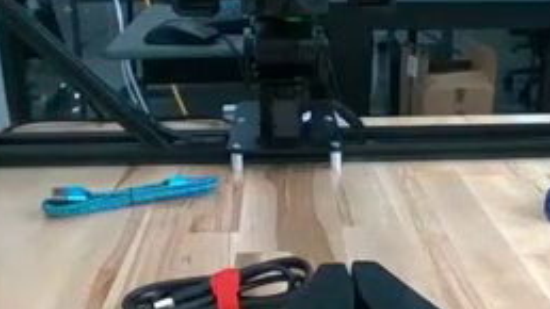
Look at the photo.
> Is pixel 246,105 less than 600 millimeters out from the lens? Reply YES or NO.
NO.
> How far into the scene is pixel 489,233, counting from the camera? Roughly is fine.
595 millimeters.
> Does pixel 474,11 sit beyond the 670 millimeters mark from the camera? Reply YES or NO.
YES.
